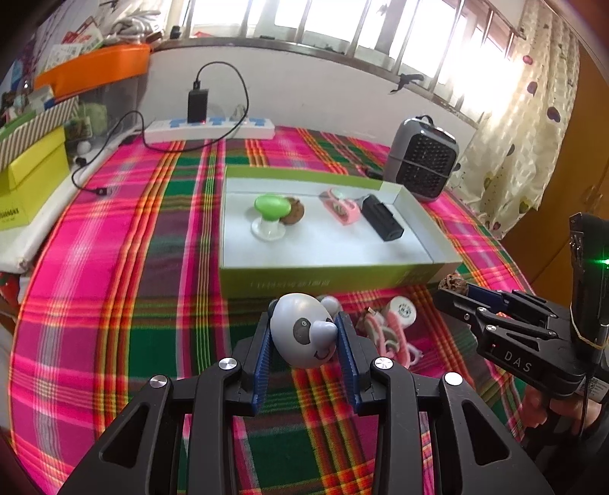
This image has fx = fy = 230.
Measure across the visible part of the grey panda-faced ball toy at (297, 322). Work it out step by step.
True span ≈ 3.9 cm
Endpoints: (285, 295), (319, 366)
Apparent span = sqrt((319 - 285)^2 + (366 - 295)^2) = 79 px
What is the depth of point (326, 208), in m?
0.272
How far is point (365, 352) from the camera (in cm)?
8.7
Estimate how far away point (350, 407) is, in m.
0.130
